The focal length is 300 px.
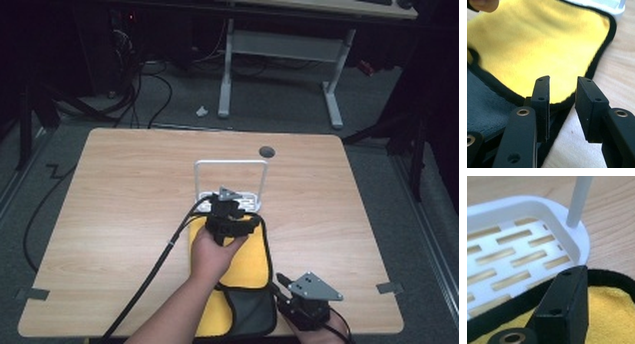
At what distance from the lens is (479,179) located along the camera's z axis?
0.229 m

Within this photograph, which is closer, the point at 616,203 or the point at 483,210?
the point at 483,210

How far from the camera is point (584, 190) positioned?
157mm

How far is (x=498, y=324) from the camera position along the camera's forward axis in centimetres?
15.5

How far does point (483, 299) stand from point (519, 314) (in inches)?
0.76

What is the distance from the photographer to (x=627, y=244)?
21.4 cm

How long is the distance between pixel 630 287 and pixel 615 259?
0.030 meters

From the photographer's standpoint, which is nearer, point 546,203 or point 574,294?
point 574,294

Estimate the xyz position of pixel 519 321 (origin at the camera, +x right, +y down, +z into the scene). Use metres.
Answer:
(-0.016, 0.032, 0.156)

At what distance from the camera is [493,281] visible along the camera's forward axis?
0.553 feet

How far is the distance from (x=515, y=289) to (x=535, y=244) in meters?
0.033

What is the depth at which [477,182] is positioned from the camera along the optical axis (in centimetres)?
22.7

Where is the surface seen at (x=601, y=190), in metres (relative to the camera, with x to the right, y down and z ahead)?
(0.042, -0.058, 0.245)

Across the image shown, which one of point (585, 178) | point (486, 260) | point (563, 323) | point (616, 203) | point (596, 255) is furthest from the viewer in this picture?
point (616, 203)

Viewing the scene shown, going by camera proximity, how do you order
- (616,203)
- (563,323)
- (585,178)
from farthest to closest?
1. (616,203)
2. (585,178)
3. (563,323)

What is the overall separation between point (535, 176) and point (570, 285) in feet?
0.553

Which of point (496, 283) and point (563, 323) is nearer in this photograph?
point (563, 323)

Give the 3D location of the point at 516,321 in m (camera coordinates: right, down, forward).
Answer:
(-0.017, 0.032, 0.157)

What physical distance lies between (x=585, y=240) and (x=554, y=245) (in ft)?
0.071

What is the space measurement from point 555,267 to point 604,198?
9.1 centimetres

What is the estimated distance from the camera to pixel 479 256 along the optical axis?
0.176 m

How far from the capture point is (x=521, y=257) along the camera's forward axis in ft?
0.588

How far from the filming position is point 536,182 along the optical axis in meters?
0.237
